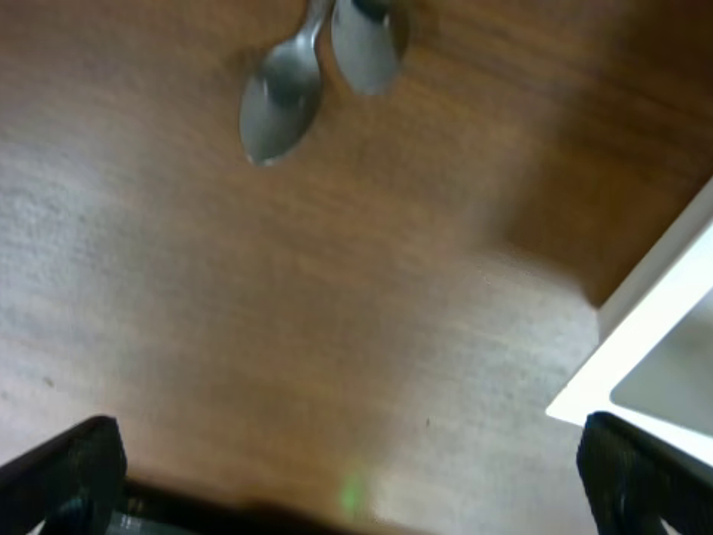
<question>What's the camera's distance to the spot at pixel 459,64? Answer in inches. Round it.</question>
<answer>It's 7 inches away.</answer>
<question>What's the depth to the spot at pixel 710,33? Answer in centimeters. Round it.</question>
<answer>The spot at pixel 710,33 sits about 16 centimeters away.</answer>
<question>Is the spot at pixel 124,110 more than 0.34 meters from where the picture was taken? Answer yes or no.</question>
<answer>No.</answer>
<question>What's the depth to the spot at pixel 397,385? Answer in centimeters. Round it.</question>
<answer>Maybe 26 centimeters.</answer>
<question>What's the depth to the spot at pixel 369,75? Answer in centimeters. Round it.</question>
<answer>Maybe 16 centimeters.</answer>
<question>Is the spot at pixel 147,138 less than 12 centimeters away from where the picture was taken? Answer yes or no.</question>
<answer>No.</answer>
